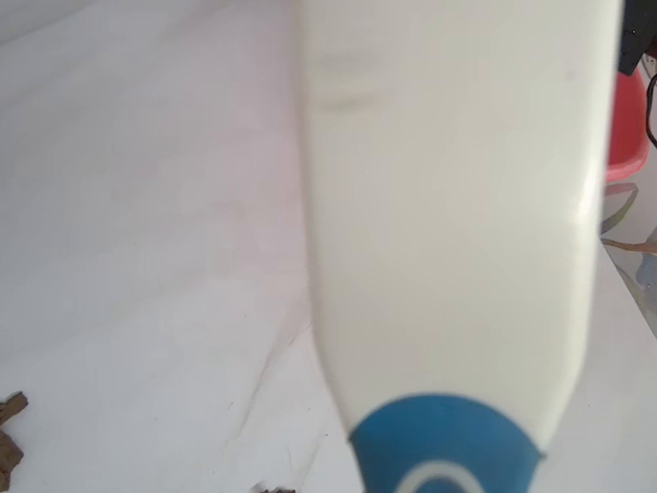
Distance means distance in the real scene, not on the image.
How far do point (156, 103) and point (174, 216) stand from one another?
0.080 m

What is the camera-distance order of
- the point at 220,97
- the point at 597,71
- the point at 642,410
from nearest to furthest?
the point at 597,71 → the point at 220,97 → the point at 642,410

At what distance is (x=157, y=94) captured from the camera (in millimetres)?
379

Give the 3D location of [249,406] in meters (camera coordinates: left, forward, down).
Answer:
(0.045, 0.321, 0.091)

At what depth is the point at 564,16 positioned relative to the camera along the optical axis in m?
0.046

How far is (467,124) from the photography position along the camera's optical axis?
0.050 m

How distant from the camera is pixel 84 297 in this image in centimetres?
31.2

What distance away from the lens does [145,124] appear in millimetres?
367

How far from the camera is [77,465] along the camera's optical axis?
0.280 m

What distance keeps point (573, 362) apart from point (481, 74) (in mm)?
32

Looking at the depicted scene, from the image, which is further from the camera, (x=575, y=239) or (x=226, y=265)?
(x=226, y=265)

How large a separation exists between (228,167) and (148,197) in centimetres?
5.7

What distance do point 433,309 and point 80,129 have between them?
1.118 feet

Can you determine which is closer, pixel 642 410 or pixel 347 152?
pixel 347 152

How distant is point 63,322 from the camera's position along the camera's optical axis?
11.90 inches

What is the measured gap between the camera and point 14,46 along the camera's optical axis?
0.353 metres

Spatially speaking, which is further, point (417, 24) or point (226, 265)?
point (226, 265)

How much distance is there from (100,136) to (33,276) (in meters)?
0.092

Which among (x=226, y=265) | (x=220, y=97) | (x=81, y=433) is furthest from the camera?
(x=220, y=97)

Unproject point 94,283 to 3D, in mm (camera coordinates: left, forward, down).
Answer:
(126, 316, 20)

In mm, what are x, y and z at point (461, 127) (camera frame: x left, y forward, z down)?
(-14, 50, -12)

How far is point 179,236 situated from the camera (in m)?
0.345

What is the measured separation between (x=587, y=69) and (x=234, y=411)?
0.990 feet
